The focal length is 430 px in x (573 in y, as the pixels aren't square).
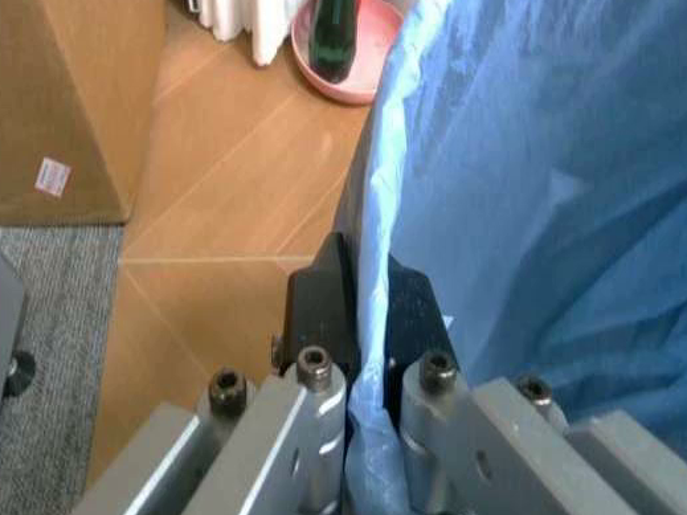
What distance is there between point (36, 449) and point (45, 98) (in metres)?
0.28

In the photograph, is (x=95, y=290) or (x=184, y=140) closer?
(x=95, y=290)

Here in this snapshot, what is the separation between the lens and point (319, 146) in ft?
2.15

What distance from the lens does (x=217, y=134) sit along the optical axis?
0.64m

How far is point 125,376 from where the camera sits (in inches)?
18.81

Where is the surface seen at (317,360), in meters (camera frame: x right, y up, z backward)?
(-0.006, -0.017, -0.092)

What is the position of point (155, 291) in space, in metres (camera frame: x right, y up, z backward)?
(-0.236, -0.032, -0.523)

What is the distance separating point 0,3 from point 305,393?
422 mm

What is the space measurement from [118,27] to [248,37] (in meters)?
0.27

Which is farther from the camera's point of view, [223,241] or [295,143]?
[295,143]

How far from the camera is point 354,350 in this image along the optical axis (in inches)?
3.90

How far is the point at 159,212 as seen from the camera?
1.867ft

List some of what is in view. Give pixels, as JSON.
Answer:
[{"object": "light-blue bag", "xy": [557, 204]}]

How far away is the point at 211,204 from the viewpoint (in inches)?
23.09

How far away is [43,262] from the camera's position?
515 mm

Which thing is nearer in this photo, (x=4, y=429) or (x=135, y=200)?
(x=4, y=429)

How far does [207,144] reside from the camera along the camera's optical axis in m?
0.63

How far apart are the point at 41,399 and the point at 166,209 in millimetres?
225
